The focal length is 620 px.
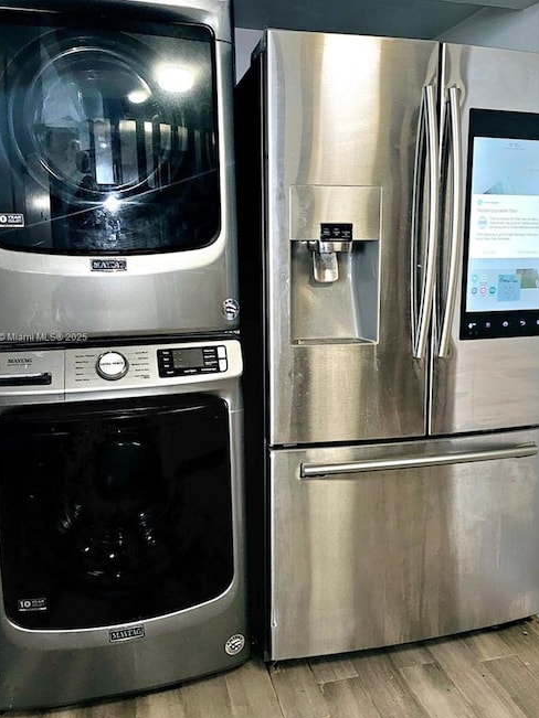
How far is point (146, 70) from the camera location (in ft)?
5.02

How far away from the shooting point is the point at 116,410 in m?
1.60

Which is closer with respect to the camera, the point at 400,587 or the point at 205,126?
the point at 205,126

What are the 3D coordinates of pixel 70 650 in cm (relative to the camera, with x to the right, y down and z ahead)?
(-52, 76, 167)

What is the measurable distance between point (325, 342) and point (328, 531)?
543 mm

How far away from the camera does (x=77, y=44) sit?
1488mm

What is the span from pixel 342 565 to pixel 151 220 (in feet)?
3.64

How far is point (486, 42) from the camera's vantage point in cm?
220

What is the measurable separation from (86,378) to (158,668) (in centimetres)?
84

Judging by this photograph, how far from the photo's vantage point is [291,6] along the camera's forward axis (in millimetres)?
2026

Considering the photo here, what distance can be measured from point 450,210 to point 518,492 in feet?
2.98

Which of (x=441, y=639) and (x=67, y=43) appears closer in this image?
(x=67, y=43)

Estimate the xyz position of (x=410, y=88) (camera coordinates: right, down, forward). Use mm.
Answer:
(375, -721, 1612)

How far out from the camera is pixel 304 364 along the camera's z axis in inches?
66.6

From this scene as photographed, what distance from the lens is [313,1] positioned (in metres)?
1.98

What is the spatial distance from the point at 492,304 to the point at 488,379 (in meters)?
0.23

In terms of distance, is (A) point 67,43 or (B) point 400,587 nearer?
(A) point 67,43

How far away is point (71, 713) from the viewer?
5.65 ft

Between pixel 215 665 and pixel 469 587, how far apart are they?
2.64ft

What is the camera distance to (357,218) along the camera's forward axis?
1.64m

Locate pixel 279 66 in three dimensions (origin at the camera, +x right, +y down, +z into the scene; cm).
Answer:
(3, -74, 153)
